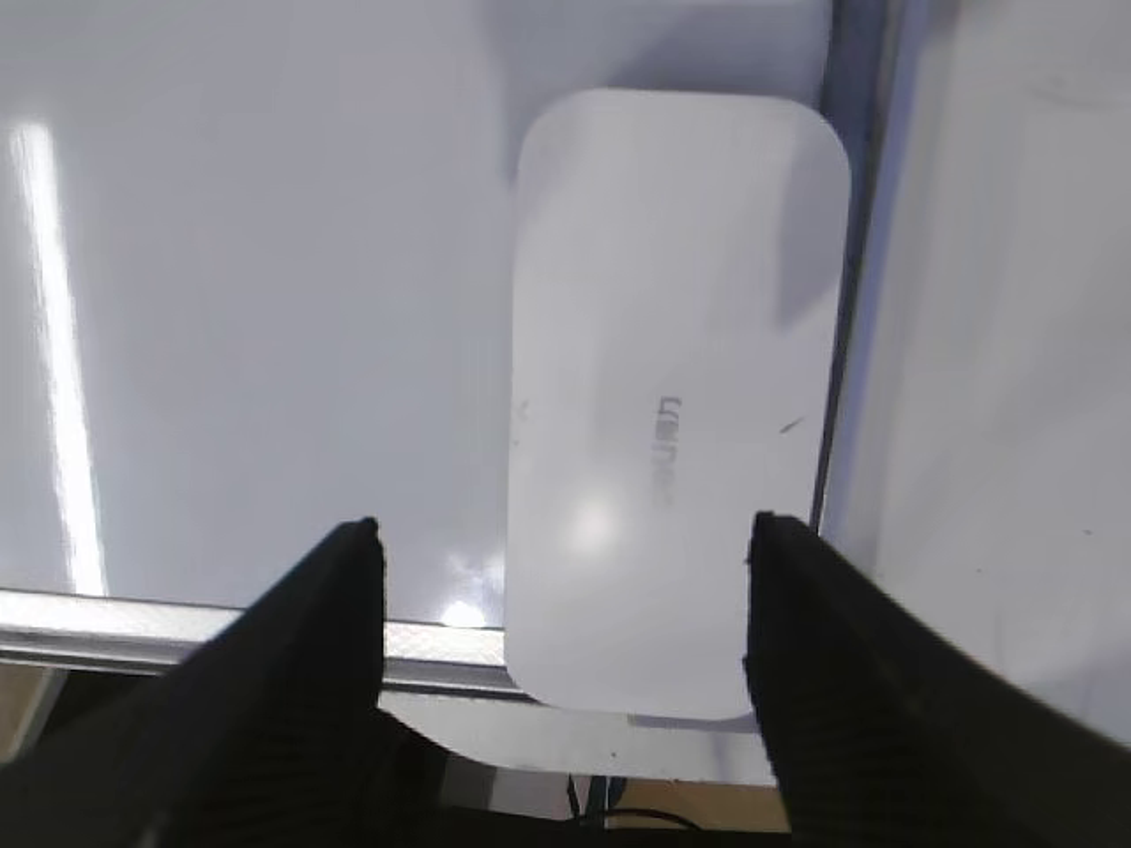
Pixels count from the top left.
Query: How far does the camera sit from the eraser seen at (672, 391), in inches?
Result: 6.6in
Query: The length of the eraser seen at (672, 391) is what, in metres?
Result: 0.132m
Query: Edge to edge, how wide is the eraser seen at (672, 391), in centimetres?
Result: 6.0cm
